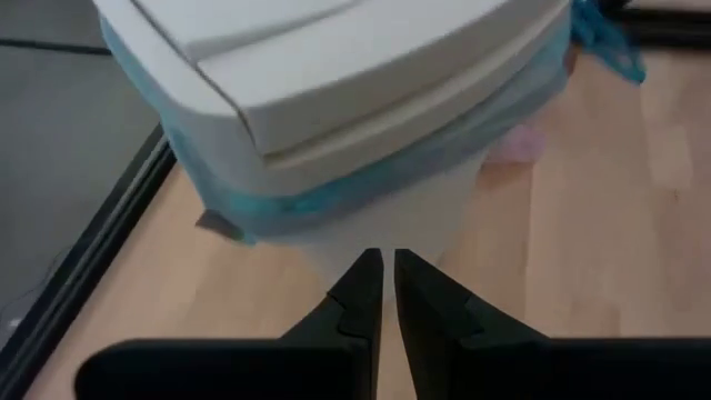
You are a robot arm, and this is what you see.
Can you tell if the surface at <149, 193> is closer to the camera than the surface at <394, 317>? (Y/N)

N

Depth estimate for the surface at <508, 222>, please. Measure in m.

0.400 meters.

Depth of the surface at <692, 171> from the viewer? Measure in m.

It's roughly 0.406 meters from the lens.

